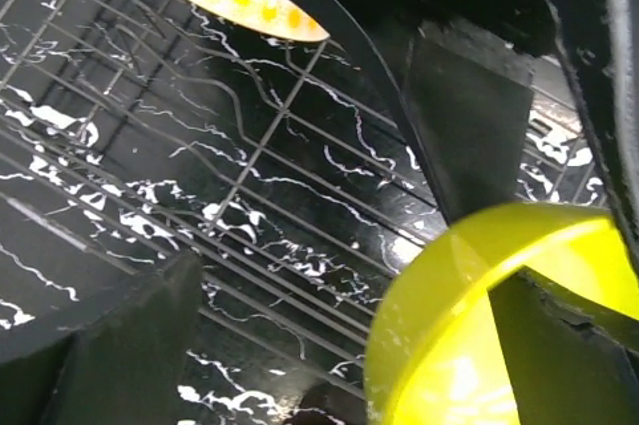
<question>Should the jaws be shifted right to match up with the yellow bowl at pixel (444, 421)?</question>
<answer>Yes</answer>
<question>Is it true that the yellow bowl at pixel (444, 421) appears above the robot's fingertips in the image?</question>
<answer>No</answer>
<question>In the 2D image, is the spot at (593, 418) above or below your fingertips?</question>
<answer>Below</answer>
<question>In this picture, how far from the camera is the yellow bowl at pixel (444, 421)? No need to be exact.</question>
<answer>6 inches</answer>
